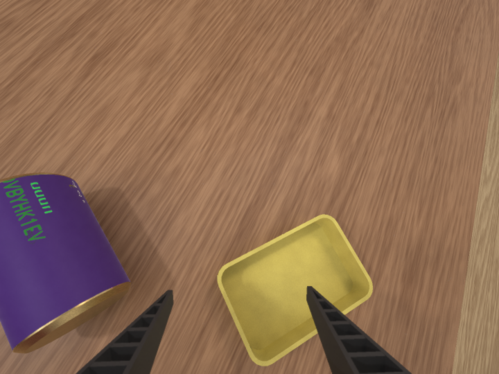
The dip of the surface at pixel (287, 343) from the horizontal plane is 89°.
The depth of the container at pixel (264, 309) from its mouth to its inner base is 0.029 metres.
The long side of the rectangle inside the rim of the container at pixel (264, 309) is 0.118 metres.
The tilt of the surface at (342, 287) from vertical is 90°.
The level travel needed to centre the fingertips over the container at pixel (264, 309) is 0.056 metres.
